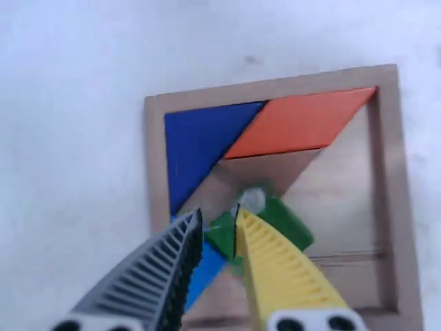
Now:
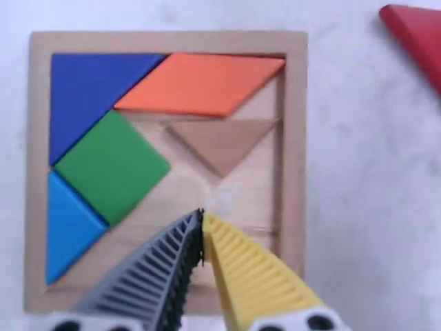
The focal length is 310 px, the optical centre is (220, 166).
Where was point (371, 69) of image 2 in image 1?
out of view
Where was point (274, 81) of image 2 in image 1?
[367, 108]
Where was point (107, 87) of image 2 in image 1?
[215, 138]
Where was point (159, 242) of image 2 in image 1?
on the gripper
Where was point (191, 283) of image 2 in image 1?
hidden
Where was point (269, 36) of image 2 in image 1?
[360, 72]
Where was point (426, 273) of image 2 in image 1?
out of view
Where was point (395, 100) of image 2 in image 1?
out of view
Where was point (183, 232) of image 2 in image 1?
on the gripper
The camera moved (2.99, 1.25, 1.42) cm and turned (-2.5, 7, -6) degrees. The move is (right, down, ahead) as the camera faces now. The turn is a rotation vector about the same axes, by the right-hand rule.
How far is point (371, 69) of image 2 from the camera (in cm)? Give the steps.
Match in image 1: out of view, so can't triangulate
Depth ≈ 14.3 cm
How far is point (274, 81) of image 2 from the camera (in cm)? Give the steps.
Match in image 1: (367, 108)
Lens distortion: small
Corrected for the turn = (367, 108) rotated by (2.5, -7, 6) degrees = (330, 110)
Shift in x = 330 - 274 = 56 px
Pixels from centre = 330 - 220 = 110 px
Depth = (focal length * move right - pixels from centre * move ahead) / shift = (310 * 2.99 - 110 * 1.42) / 56 = (926.9 - 156.2) / 56 = 770.7 / 56 = 13.8 cm
